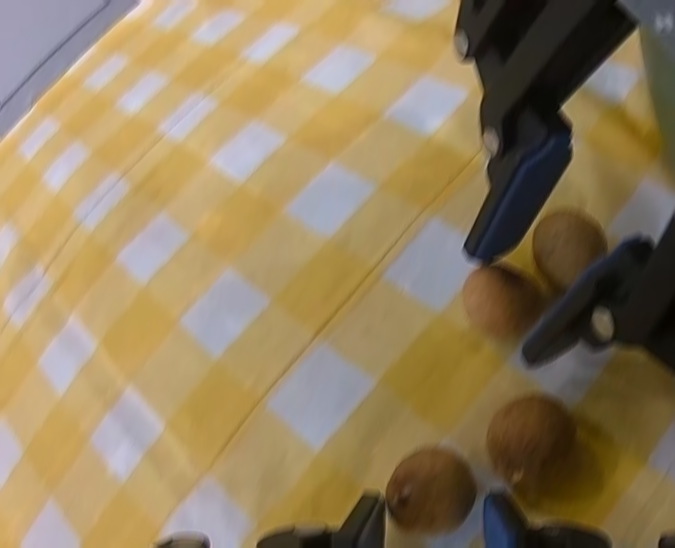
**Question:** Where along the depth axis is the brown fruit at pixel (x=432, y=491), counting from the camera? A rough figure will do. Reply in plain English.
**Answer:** Seen from the camera, the brown fruit at pixel (x=432, y=491) lies at a depth of 143 millimetres.

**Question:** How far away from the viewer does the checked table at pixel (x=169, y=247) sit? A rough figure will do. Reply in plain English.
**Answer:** The distance between the lens and the checked table at pixel (x=169, y=247) is 242 millimetres.

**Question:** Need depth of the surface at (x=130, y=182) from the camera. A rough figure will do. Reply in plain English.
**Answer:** By my estimate, the surface at (x=130, y=182) is 273 millimetres from the camera.

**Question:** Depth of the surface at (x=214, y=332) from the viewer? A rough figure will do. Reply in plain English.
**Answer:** The distance between the lens and the surface at (x=214, y=332) is 213 millimetres.

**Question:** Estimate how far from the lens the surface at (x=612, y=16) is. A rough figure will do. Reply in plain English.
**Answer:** Seen from the camera, the surface at (x=612, y=16) lies at a depth of 91 millimetres.

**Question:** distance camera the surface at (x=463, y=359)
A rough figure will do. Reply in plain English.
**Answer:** By my estimate, the surface at (x=463, y=359) is 179 millimetres from the camera.

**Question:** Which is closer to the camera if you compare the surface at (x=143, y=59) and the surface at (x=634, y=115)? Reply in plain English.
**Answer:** Out of the surface at (x=143, y=59) and the surface at (x=634, y=115), closest to the camera is the surface at (x=634, y=115).

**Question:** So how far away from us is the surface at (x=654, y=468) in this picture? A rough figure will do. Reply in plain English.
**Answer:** From the viewpoint of this photo, the surface at (x=654, y=468) is 144 millimetres away.

